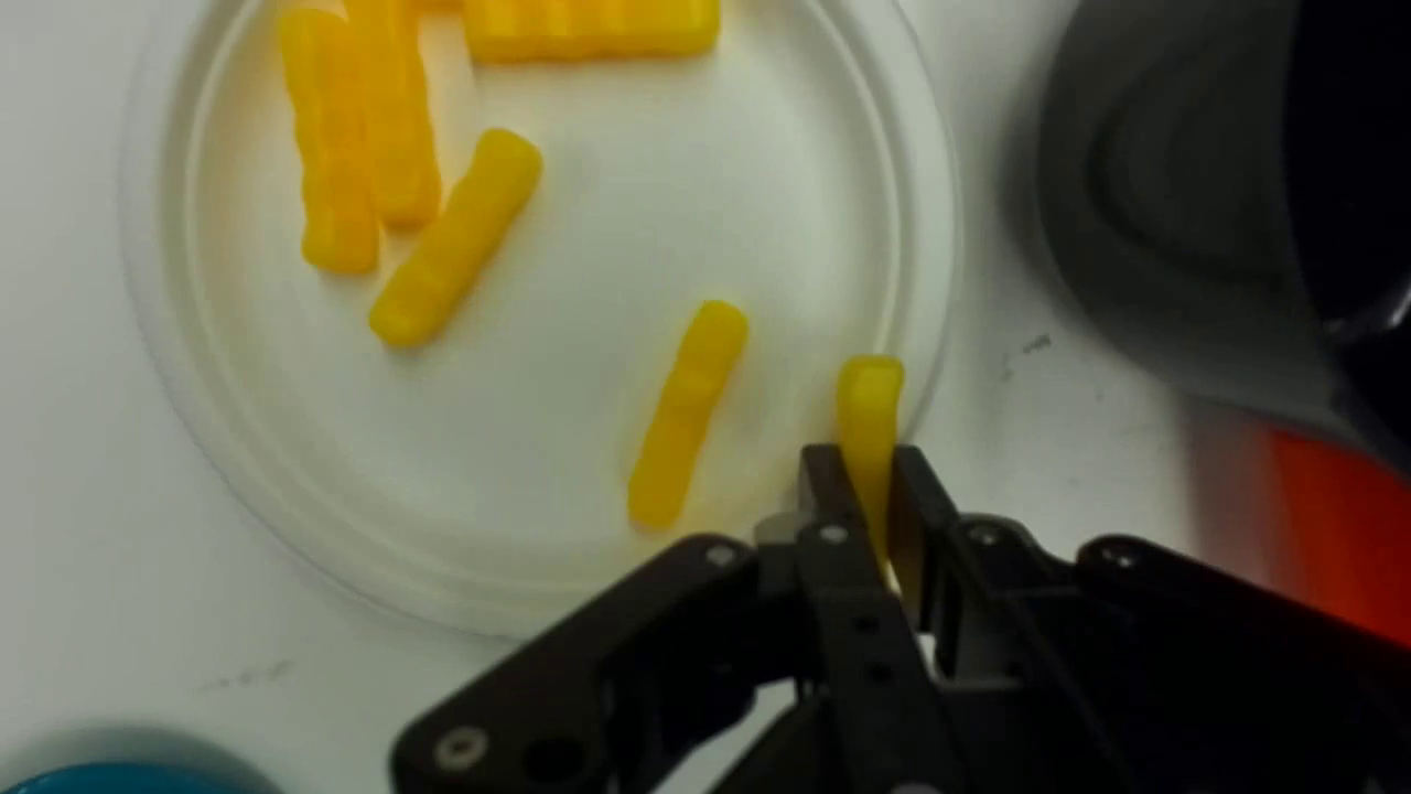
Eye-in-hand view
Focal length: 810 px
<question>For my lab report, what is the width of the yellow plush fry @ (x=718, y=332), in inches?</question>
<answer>0.5 inches</answer>
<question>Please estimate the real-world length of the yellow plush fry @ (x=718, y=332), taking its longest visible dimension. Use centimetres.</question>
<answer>5.5 centimetres</answer>
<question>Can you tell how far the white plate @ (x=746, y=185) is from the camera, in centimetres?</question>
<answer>17.5 centimetres</answer>
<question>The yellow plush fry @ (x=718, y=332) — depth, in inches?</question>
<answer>7.0 inches</answer>
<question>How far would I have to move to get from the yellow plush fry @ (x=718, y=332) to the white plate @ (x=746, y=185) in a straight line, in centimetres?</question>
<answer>3.2 centimetres</answer>
